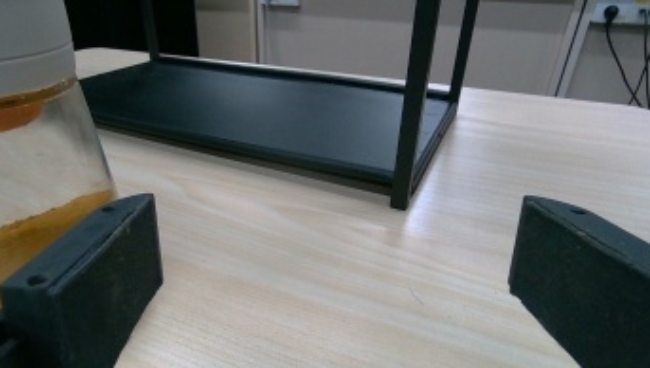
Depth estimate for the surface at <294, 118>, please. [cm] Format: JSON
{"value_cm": 36.7}

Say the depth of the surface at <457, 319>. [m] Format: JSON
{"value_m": 0.182}

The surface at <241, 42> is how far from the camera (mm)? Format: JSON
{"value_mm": 1837}

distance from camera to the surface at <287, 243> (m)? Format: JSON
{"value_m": 0.220}

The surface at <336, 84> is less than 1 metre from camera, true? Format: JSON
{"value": true}

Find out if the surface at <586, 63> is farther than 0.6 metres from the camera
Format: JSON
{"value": true}

